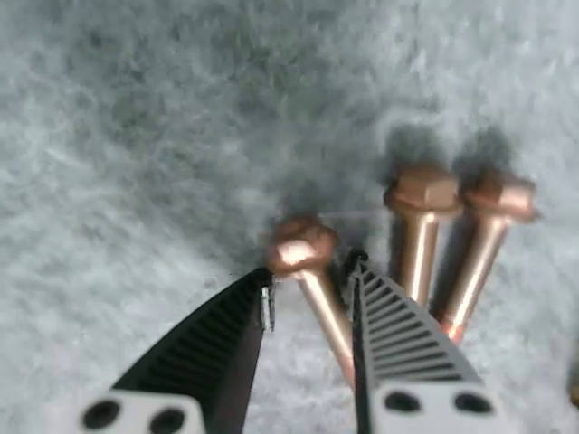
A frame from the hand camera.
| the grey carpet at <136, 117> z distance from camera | 10 centimeters |
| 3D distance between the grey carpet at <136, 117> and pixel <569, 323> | 15 centimeters |
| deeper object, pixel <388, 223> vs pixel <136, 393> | Pixel <388, 223> |
